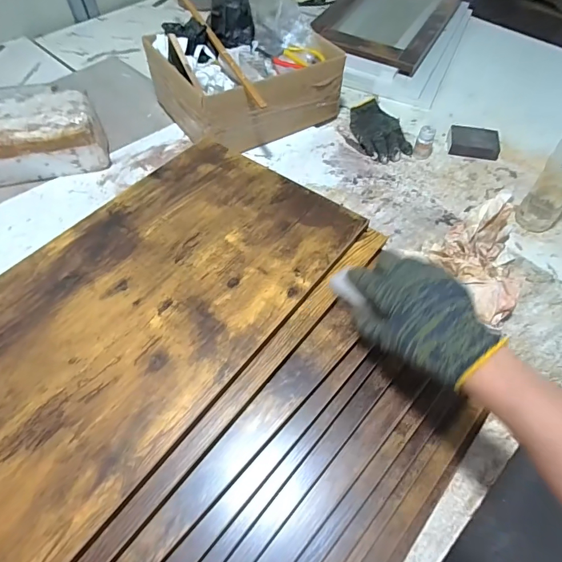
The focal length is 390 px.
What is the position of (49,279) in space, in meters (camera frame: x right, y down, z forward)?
(-0.249, -0.001, 0.428)

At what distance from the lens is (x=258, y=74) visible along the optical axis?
0.774 m

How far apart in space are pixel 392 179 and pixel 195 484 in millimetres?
627

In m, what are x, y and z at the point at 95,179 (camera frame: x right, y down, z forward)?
(-0.340, -0.185, 0.736)

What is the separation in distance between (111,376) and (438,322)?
29.8 centimetres

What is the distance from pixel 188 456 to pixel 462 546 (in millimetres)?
1218

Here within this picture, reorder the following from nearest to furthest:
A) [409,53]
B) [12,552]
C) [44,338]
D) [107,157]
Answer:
1. [12,552]
2. [44,338]
3. [107,157]
4. [409,53]

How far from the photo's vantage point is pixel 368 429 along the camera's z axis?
1.296 feet

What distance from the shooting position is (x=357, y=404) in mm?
400

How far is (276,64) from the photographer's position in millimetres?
831

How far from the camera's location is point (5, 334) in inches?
15.25

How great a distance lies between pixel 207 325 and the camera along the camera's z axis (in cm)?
38.9

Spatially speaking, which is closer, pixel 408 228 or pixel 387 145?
pixel 408 228

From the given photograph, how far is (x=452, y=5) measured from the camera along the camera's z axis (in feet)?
3.690

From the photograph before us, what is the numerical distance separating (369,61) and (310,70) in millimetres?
242

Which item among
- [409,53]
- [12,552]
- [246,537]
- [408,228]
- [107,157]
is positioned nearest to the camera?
[12,552]

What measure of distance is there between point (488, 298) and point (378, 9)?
3.127 feet

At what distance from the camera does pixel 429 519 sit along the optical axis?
408mm

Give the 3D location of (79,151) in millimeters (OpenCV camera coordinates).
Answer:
(-355, -227, 708)

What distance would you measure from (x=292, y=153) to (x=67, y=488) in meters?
0.671

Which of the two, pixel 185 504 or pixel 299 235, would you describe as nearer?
pixel 185 504

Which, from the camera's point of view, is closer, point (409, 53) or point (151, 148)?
point (151, 148)

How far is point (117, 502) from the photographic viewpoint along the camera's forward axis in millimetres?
298
